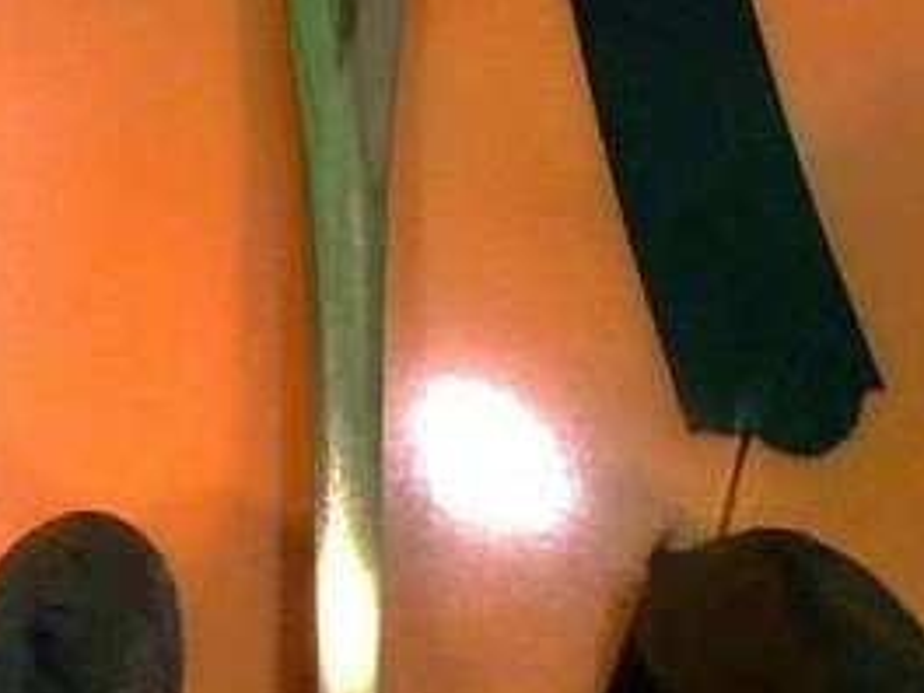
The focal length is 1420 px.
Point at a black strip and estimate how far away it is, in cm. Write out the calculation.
Pixel: (680, 78)
Edges: (588, 80), (759, 27)
Size in the image = √((759 − 588)² + (80 − 27)²) = 179 px
True size ≈ 1.5 cm
Depth = focal length × true size ÷ size in the image = 1420 × 1.5 ÷ 179 = 11.9 cm
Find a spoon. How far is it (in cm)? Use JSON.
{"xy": [344, 288], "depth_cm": 10.9}
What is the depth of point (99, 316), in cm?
10.8
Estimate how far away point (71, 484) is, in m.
0.10
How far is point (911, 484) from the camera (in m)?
0.11
